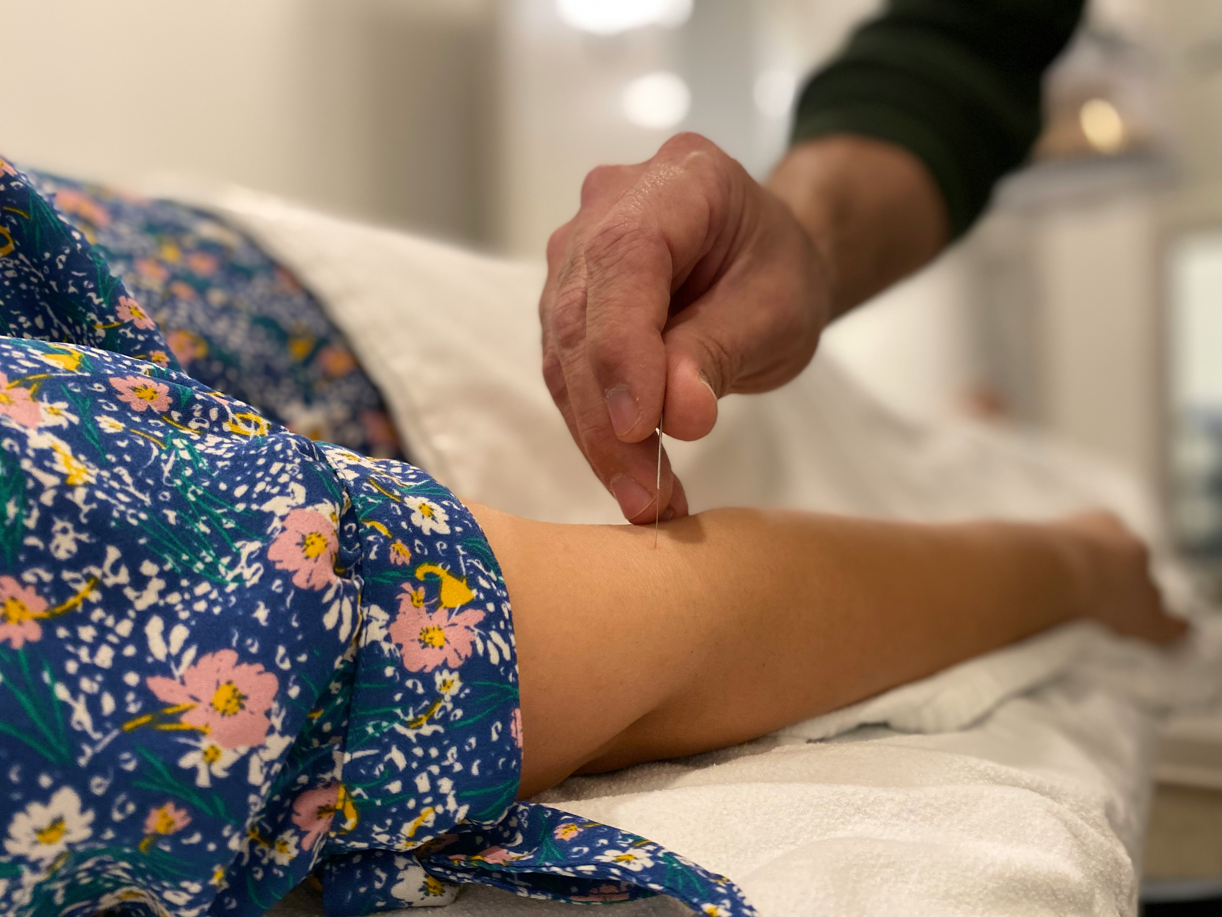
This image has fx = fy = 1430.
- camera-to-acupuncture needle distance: 36.4 cm
